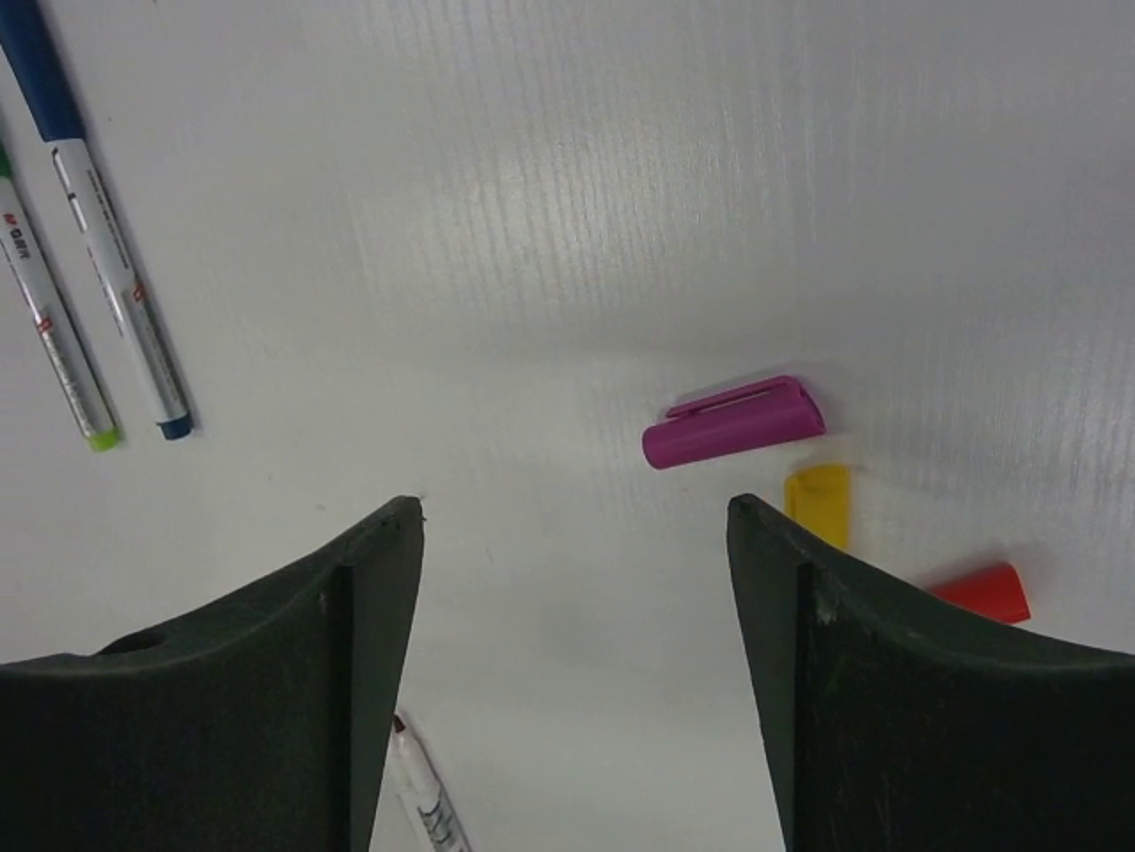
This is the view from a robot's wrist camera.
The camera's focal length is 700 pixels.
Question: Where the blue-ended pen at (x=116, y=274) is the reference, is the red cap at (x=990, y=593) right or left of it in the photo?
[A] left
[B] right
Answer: B

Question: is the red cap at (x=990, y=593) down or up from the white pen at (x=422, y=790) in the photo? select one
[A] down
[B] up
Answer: B

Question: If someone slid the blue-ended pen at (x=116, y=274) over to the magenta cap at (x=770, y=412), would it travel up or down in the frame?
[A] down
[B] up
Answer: A

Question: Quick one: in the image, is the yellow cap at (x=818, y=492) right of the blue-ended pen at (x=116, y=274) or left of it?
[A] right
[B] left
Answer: A

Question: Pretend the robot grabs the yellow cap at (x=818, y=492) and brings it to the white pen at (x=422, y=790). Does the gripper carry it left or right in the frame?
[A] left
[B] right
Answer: A

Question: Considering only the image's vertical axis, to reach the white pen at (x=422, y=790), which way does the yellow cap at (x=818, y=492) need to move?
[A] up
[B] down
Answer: B

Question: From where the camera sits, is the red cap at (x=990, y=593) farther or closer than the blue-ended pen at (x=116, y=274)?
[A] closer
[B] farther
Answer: A

